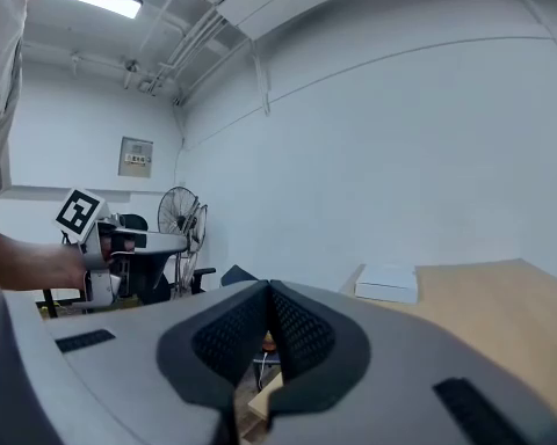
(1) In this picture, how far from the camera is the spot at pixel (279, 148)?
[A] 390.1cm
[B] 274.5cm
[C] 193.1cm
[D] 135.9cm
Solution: [D]
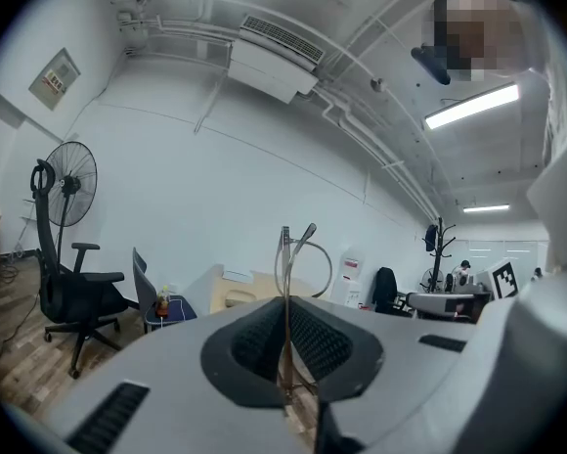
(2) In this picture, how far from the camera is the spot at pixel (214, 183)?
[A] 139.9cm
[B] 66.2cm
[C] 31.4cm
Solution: [A]
